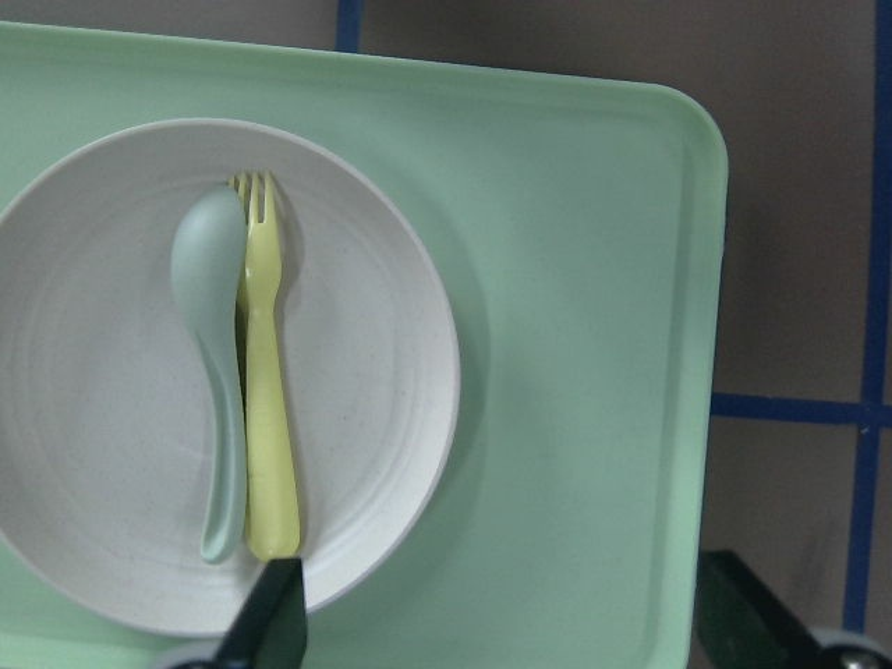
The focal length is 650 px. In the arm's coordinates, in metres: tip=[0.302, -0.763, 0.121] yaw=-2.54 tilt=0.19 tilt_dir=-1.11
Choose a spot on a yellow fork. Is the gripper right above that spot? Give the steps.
Yellow fork: at (273, 516)
Where the gripper would land: (472, 491)
Gap right in the image ≈ -0.084 m
Gap up in the image ≈ -0.006 m
Image right, in the arm's axes = (cos(yaw), sin(yaw)) = (cos(-2.54), sin(-2.54)) = (-0.824, -0.566)
Image up, in the arm's axes = (-sin(yaw), cos(yaw)) = (0.566, -0.824)
Move = gap right × image right + gap up × image up = -0.084 × (-0.824, -0.566) + (-0.006) × (0.566, -0.824) = (0.066, 0.052) m
Target = tip + move = (0.302, -0.763) + (0.066, 0.052) = (0.368, -0.711) m
Distance to move = √(0.066² + 0.052²) = 0.084 m
Lined up (within 0.02 m)? 0.084 ≥ 0.02, so no
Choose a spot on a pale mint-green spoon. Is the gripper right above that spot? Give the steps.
Pale mint-green spoon: at (212, 233)
Where the gripper would land: (472, 491)
Gap right in the image ≈ -0.106 m
Gap up in the image ≈ 0.112 m
Image right, in the arm's axes = (cos(yaw), sin(yaw)) = (cos(-2.54), sin(-2.54)) = (-0.824, -0.566)
Image up, in the arm's axes = (-sin(yaw), cos(yaw)) = (0.566, -0.824)
Move = gap right × image right + gap up × image up = -0.106 × (-0.824, -0.566) + 0.112 × (0.566, -0.824) = (0.151, -0.032) m
Target = tip + move = (0.302, -0.763) + (0.151, -0.032) = (0.453, -0.795) m
Distance to move = √(0.151² + (-0.032)²) = 0.154 m
Lined up (within 0.02 m)? 0.154 ≥ 0.02, so no
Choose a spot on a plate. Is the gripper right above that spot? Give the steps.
Plate: at (106, 425)
Where the gripper would land: (472, 491)
Gap right in the image ≈ -0.158 m
Gap up in the image ≈ 0.033 m
Image right, in the arm's axes = (cos(yaw), sin(yaw)) = (cos(-2.54), sin(-2.54)) = (-0.824, -0.566)
Image up, in the arm's axes = (-sin(yaw), cos(yaw)) = (0.566, -0.824)
Move = gap right × image right + gap up × image up = -0.158 × (-0.824, -0.566) + 0.033 × (0.566, -0.824) = (0.149, 0.062) m
Target = tip + move = (0.302, -0.763) + (0.149, 0.062) = (0.451, -0.701) m
Distance to move = √(0.149² + 0.062²) = 0.161 m
Lined up (within 0.02 m)? 0.161 ≥ 0.02, so no
